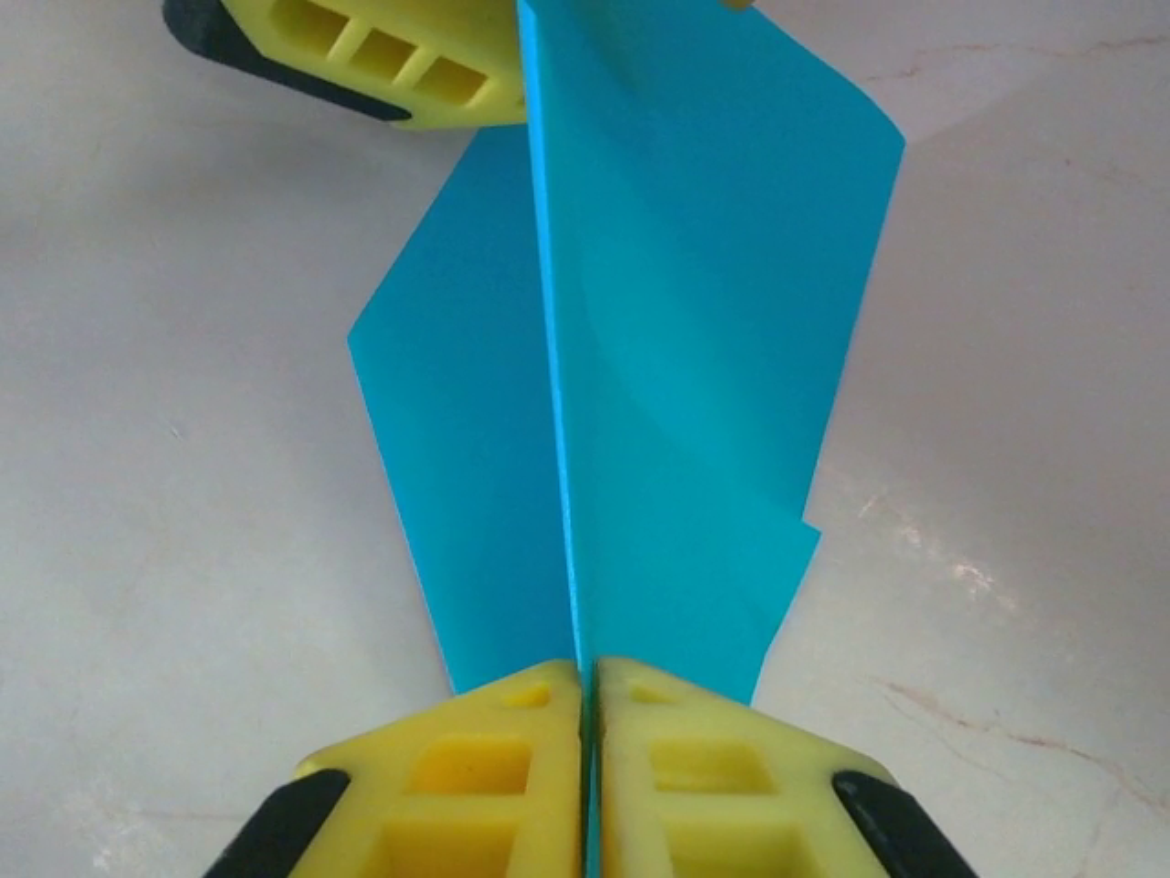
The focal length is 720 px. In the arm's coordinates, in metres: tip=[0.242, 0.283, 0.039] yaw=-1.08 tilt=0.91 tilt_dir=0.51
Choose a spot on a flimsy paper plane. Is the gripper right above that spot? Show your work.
Flimsy paper plane: at (704, 330)
Spot straight below the gripper: (593, 714)
Offset right in the image: about 0.022 m
Offset up in the image: about 0.071 m
Image right, in the arm's axes = (cos(yaw), sin(yaw)) = (cos(-1.08), sin(-1.08)) = (0.471, -0.882)
Image up, in the arm's axes = (-sin(yaw), cos(yaw)) = (0.882, 0.471)
Move = offset right * image right + offset up * image up = 0.022 * (0.471, -0.882) + 0.071 * (0.882, 0.471) = (0.073, 0.014) m
Target = tip + move = (0.242, 0.283) + (0.073, 0.014) = (0.315, 0.297) m
Distance to move = sqrt(0.073^2 + 0.014^2) = 0.074 m
Lined up (within 0.02 m)? 0.074 >= 0.02, so no
